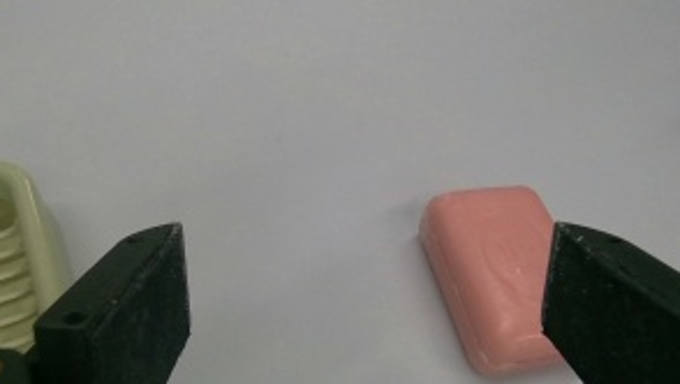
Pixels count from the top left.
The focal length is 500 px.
From the viewpoint of this photo, the point at (334, 179) is 26 cm away.
The real-world distance between the soap bar at pixel (489, 278) and the point at (72, 209) is approximately 18 cm.
The point at (667, 213) has a depth from the camera of 27 cm.
Weighing the point at (204, 38) against the soap bar at pixel (489, 278) for camera distance, the nearer is the soap bar at pixel (489, 278).
